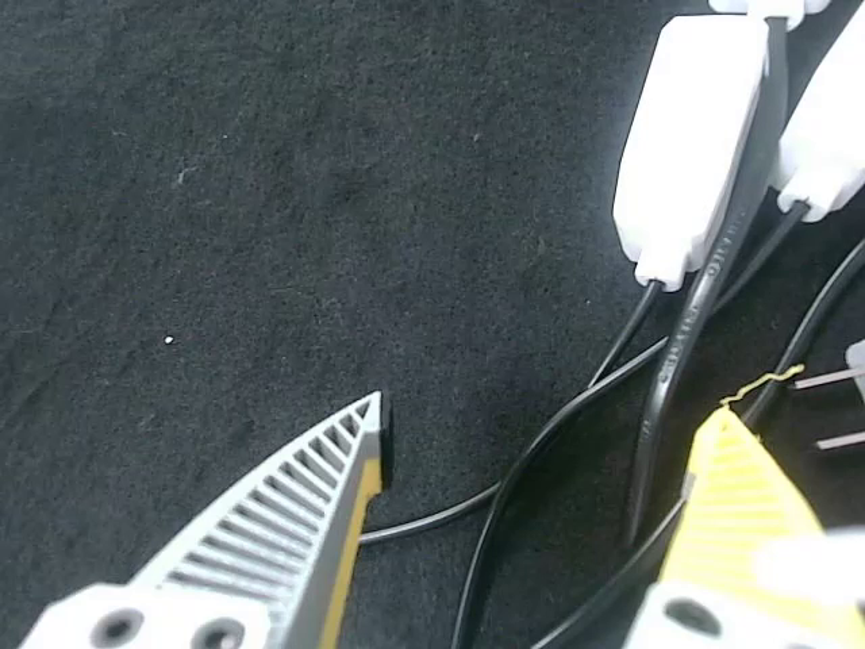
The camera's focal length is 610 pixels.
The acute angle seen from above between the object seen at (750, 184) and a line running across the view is 69°.
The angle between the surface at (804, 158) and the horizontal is 54°.
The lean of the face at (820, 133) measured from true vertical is 58°.
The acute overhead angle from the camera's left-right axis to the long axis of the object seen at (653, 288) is 57°.
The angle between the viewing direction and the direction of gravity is 18°.
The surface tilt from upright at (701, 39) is 84°.
